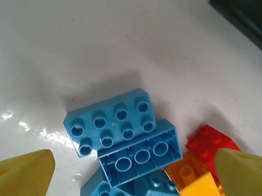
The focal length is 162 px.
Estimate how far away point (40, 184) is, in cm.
8.2
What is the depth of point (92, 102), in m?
0.130
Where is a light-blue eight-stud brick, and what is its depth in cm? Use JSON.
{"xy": [112, 124], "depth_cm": 11.8}
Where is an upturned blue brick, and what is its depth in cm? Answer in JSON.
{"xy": [141, 153], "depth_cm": 13.1}
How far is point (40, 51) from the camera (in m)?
0.113
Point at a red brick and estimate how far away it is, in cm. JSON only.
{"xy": [211, 142], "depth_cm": 14.0}
